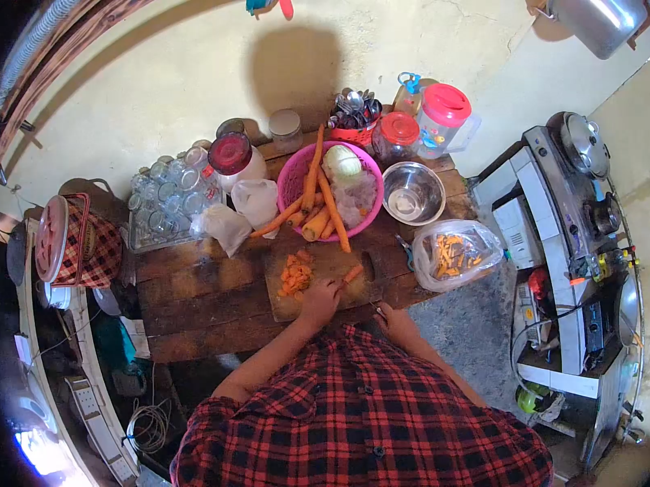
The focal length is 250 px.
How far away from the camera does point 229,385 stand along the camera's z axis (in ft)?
1.165

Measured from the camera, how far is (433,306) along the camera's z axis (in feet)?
4.599

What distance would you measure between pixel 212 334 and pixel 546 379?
73.69 inches

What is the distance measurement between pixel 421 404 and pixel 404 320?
30.3 centimetres

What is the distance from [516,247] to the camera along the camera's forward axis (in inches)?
52.88

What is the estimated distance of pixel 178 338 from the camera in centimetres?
60.9

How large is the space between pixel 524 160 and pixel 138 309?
1888mm

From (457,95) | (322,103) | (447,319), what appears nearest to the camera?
(457,95)

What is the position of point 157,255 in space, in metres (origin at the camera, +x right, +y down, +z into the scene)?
(-0.532, 0.040, 0.665)

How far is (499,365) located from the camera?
4.228 feet

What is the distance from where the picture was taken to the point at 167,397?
119.2 centimetres

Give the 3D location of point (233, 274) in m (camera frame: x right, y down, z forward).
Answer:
(-0.246, 0.085, 0.641)

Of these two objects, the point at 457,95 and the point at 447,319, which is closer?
the point at 457,95

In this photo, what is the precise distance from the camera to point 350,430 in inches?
7.19

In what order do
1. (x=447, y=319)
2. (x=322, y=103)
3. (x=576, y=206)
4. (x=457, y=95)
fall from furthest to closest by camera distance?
(x=447, y=319) → (x=576, y=206) → (x=322, y=103) → (x=457, y=95)

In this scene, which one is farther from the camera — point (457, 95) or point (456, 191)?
point (456, 191)

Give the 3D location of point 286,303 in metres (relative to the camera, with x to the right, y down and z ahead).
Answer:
(-0.095, 0.147, 0.599)

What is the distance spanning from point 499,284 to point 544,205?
71.6 cm

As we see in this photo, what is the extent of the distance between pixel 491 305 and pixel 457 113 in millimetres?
1401

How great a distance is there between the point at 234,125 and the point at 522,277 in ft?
6.293

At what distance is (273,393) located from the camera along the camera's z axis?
246 mm

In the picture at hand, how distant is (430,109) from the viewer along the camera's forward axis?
517 millimetres
